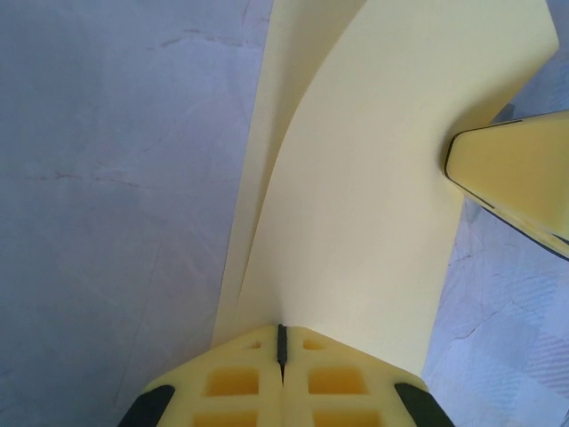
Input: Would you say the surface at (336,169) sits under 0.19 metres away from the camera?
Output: yes
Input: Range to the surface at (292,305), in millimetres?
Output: Somewhere near 95 millimetres.
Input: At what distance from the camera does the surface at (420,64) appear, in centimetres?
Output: Looks like 9.9 centimetres.
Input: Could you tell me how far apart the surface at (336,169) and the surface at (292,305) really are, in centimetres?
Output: Just about 3.8 centimetres.
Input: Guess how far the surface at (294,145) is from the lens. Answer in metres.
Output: Around 0.081 metres.
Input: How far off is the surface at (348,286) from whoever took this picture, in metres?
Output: About 0.107 metres from the camera.
